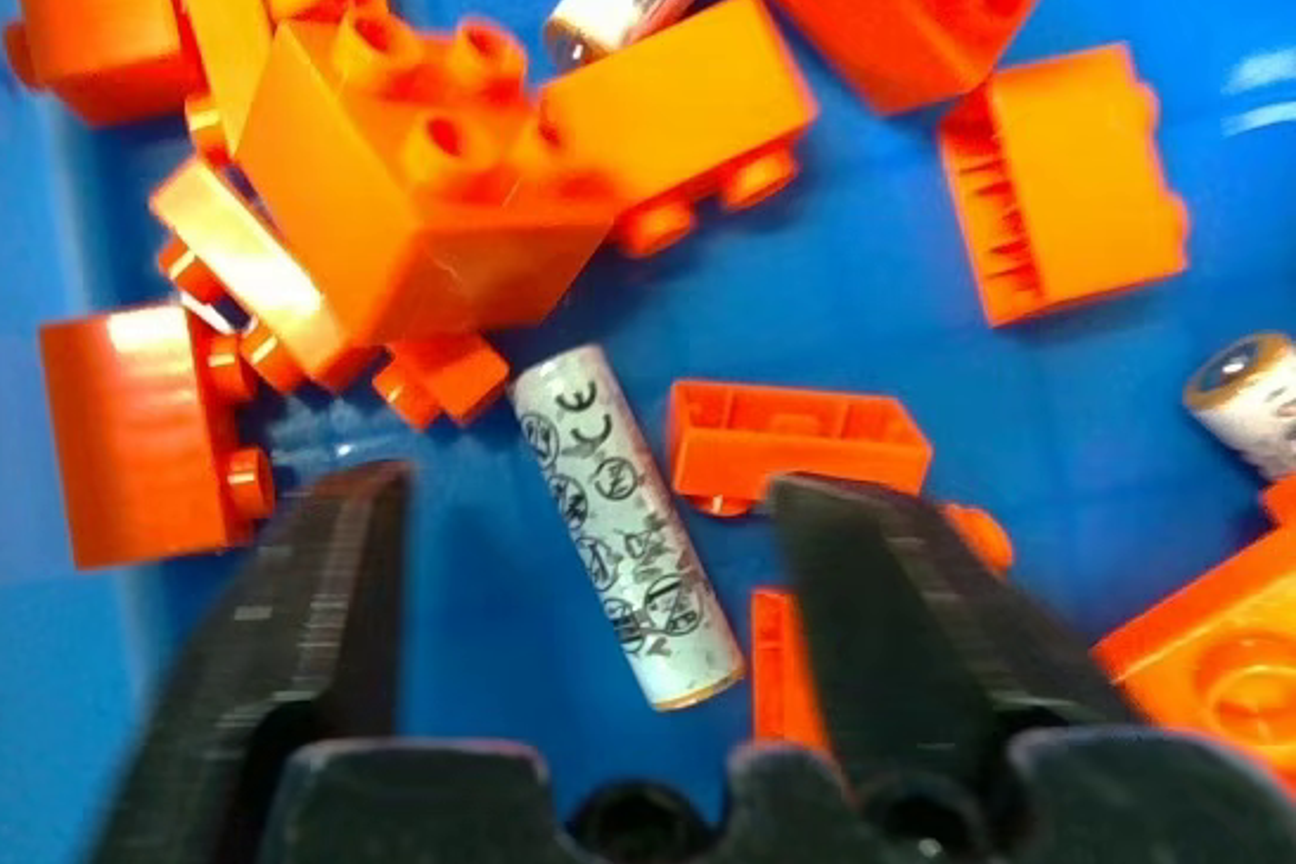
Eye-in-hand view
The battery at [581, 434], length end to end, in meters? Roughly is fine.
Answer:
0.05m.
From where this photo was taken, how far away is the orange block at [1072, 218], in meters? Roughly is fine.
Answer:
0.13m.
